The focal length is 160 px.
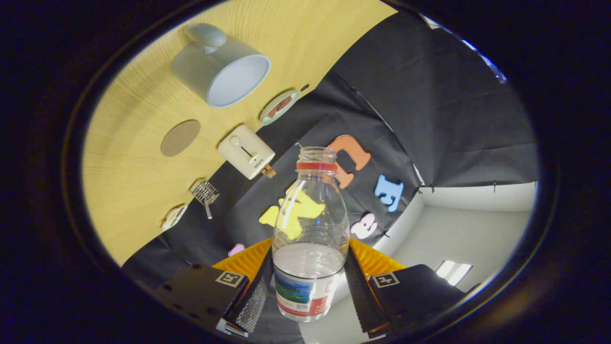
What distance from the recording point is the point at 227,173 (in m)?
0.718

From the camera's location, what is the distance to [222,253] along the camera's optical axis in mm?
769

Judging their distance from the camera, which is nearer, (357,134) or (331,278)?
(331,278)

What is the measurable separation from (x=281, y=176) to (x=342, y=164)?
1.274 feet

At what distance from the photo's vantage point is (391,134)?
1.063 meters

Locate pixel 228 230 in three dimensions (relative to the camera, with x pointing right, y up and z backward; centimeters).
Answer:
(-46.4, -34.1, -76.5)

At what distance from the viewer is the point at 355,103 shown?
3.027ft

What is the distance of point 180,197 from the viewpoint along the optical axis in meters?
0.411

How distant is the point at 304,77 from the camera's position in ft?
1.331

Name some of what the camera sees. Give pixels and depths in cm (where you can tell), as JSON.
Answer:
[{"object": "small plate", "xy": [279, 107]}, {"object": "bottle", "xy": [309, 239], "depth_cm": 9.6}, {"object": "cream toaster", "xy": [246, 151], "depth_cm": 43.8}, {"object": "round brown coaster", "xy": [180, 137], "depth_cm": 19.1}, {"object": "wooden desk", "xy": [129, 167]}, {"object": "grey cup", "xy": [220, 67]}]

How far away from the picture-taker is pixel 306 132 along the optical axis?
843 millimetres

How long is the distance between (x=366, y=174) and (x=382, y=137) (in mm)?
341

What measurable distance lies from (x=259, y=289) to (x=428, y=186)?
1.676m

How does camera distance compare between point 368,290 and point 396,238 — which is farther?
point 396,238

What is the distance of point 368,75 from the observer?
69.4cm

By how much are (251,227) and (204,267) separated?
2.760ft

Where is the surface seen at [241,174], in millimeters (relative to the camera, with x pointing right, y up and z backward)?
(-350, 23, -745)

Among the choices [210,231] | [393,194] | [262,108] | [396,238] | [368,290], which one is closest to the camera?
[368,290]
